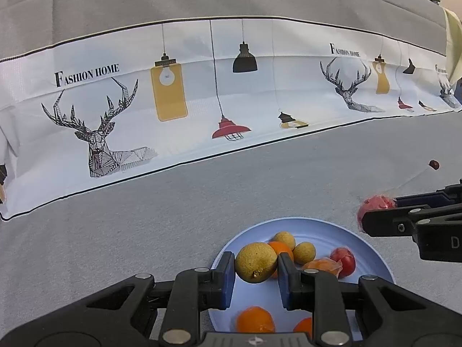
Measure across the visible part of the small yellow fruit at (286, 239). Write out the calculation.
True size: about 2.5 cm
Edges: (276, 234), (295, 243)
Apparent size = sqrt((295 - 276)^2 + (243 - 234)^2) = 21 px
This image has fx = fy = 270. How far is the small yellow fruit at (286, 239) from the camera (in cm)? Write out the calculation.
Distance = focal length * true size / apparent size = 270 * 2.5 / 21 = 32.1 cm
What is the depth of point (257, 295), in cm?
26.8
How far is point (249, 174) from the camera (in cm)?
42.6
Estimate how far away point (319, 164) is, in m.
0.46
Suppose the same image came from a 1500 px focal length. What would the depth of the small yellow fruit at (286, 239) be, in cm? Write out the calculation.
Distance = focal length * true size / apparent size = 1500 * 2.5 / 21 = 178.6 cm
